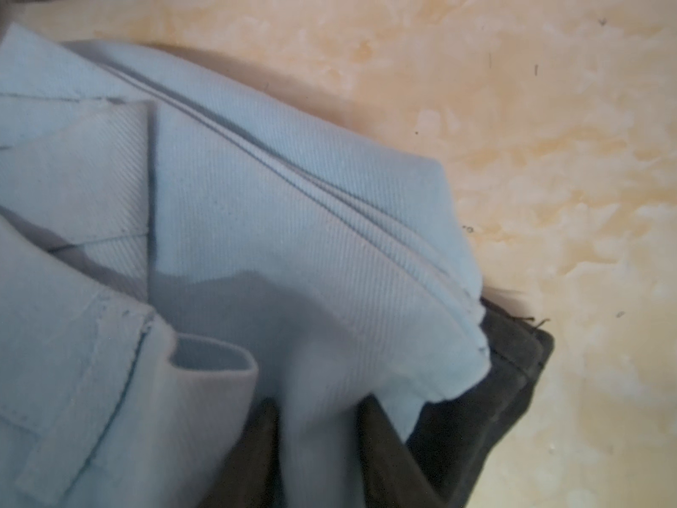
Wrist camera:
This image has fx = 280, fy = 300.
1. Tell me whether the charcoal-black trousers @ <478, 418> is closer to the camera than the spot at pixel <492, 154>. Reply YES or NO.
YES
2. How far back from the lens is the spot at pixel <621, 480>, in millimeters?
Its depth is about 135 mm.
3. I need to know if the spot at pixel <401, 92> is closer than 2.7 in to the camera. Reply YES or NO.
NO
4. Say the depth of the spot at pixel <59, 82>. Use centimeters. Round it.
Looks like 12 cm.
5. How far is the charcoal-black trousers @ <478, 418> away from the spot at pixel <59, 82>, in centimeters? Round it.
About 22 cm, straight-line.
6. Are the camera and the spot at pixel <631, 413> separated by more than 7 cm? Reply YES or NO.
YES
